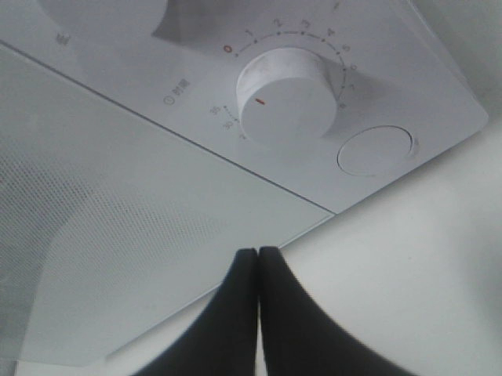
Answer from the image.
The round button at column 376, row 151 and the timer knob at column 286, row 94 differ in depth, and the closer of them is the timer knob.
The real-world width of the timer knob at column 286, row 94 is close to 34 mm.
